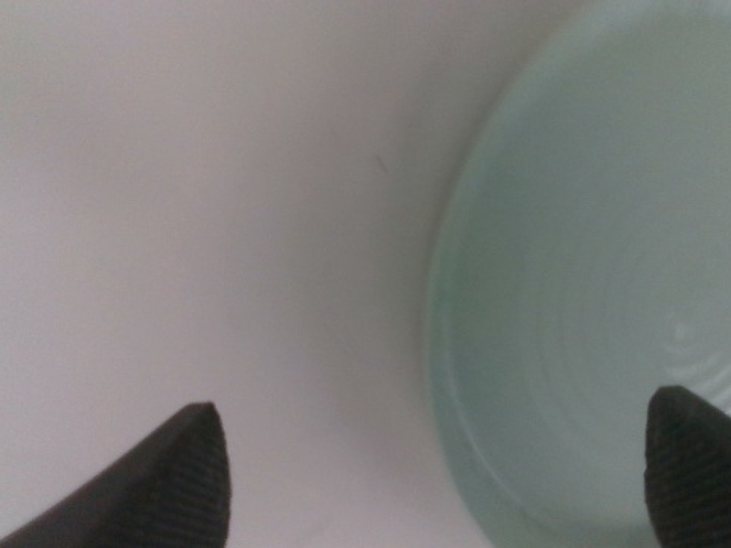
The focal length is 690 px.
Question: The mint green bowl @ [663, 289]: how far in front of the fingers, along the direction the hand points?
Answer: 3.5 inches

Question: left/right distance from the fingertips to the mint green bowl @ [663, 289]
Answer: right: 2.7 inches

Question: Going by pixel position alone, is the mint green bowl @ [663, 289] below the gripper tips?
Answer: no

